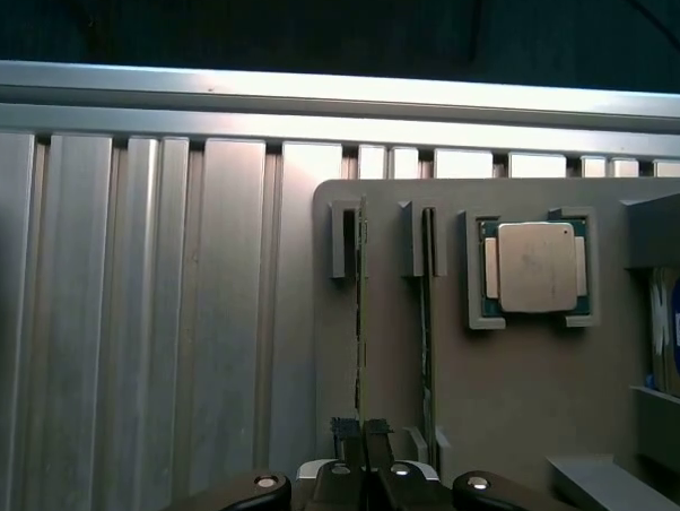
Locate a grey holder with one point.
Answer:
(511, 390)

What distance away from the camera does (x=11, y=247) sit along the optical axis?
0.734 ft

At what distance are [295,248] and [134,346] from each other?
0.095 m

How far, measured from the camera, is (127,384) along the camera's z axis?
22.2cm

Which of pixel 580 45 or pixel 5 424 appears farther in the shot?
pixel 580 45

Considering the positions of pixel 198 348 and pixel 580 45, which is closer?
pixel 198 348

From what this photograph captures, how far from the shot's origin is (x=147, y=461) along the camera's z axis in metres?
0.220

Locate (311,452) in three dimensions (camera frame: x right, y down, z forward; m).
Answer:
(-0.014, 0.099, 0.221)

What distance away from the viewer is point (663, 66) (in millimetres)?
1144

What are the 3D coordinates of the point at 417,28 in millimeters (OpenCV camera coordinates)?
(193, -566, 1108)

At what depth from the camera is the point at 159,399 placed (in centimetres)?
22.2

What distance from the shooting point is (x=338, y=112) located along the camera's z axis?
23.6 centimetres

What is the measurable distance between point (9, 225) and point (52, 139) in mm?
49

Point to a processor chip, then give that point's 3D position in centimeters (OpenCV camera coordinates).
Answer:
[535,265], at (9.3, 0.5, 21.0)

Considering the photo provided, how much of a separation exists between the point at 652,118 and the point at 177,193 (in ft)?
0.848

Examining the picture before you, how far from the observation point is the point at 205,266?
0.746 ft

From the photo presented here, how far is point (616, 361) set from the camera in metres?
0.223

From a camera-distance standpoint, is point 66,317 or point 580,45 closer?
point 66,317

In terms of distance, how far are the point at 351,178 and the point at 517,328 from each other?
11.4 centimetres

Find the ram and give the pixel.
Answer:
(360, 288)
